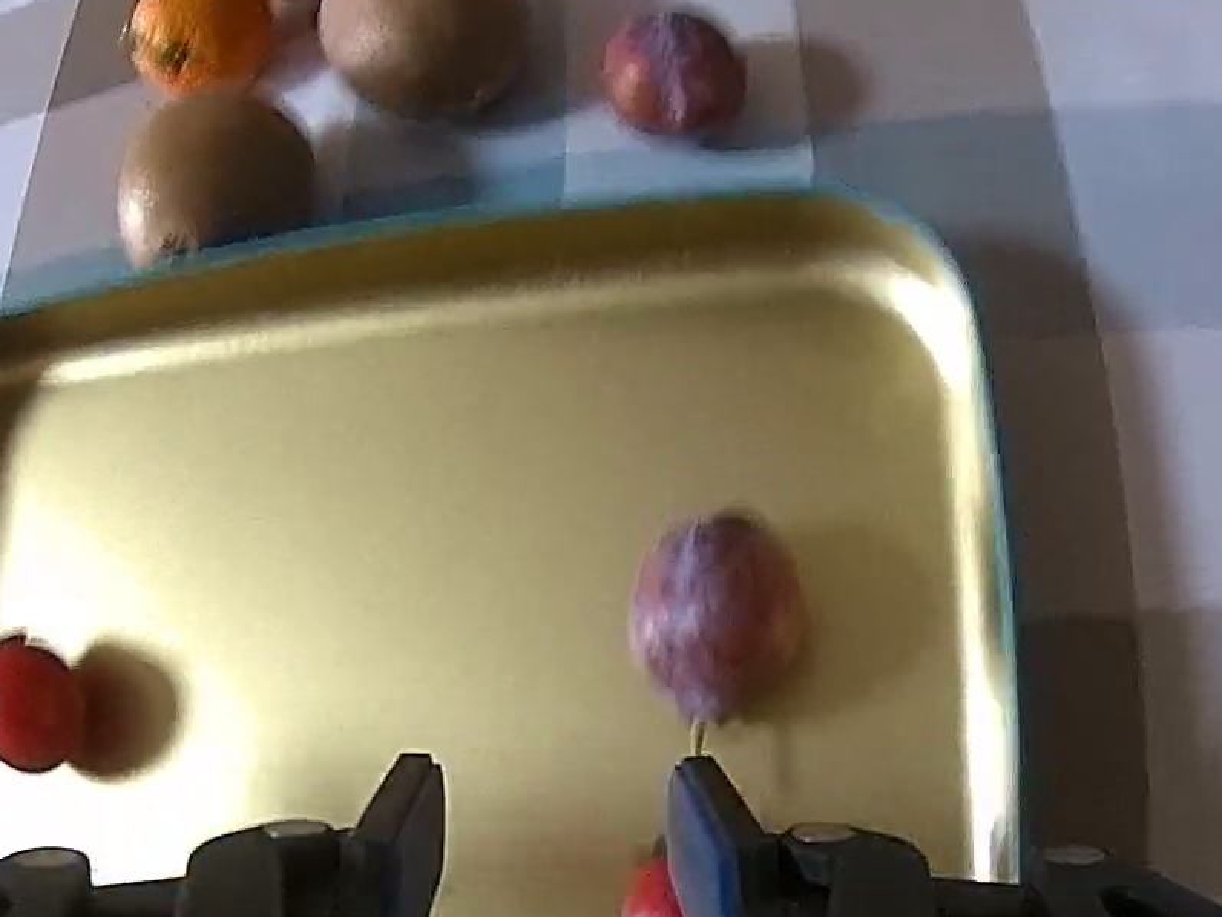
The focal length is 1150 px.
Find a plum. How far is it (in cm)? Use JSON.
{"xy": [719, 621], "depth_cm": 21.6}
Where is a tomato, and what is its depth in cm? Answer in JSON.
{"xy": [20, 690], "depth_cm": 26.2}
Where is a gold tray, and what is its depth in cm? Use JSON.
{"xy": [353, 489], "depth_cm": 27.9}
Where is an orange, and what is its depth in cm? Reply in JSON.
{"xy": [200, 26], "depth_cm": 30.4}
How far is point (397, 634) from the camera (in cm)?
26.6
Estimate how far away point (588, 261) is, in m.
0.27
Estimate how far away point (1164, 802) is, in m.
0.21
